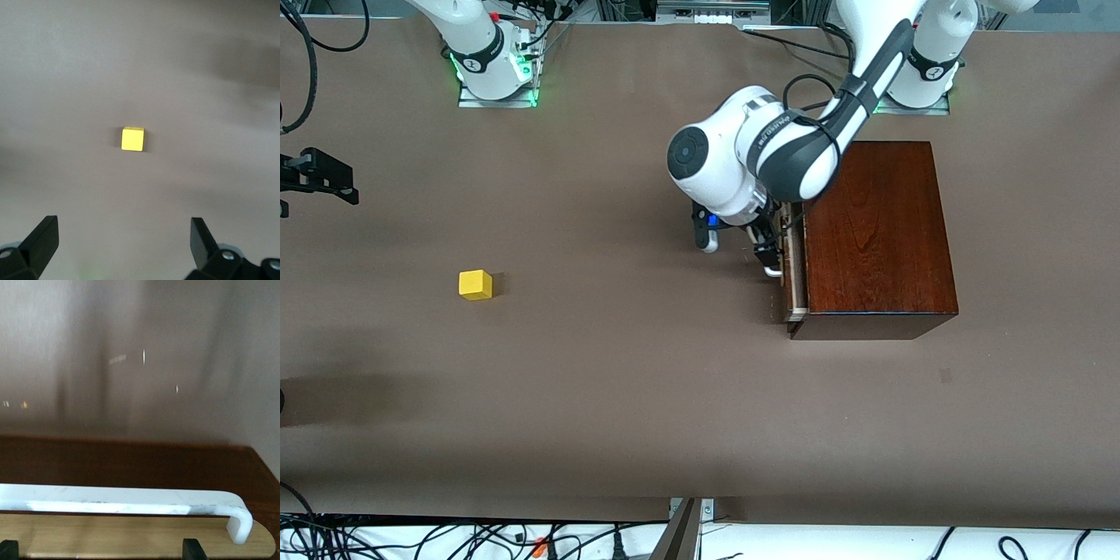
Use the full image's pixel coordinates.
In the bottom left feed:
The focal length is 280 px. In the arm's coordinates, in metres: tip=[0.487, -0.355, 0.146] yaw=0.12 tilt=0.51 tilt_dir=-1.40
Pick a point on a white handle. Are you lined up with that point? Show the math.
White handle: pixel (99, 500)
Where the gripper would land: (100, 543)
Gap right in the picture ≈ 0.001 m
Gap up in the picture ≈ 0.032 m
Picture right, in the arm's axes = (cos(yaw), sin(yaw)) = (cos(0.12), sin(0.12)) = (0.993, 0.120)
Picture up, in the arm's axes = (-sin(yaw), cos(yaw)) = (-0.120, 0.993)
Move = gap right × picture right + gap up × picture up = 0.001 × (0.993, 0.120) + 0.032 × (-0.120, 0.993) = (-0.003, 0.032) m
Target = tip + move = (0.487, -0.355) + (-0.003, 0.032) = (0.484, -0.323) m
Distance to move = √((-0.003)² + 0.032²) = 0.032 m
Lined up (within 0.02 m)? 0.032 ≥ 0.02, so no
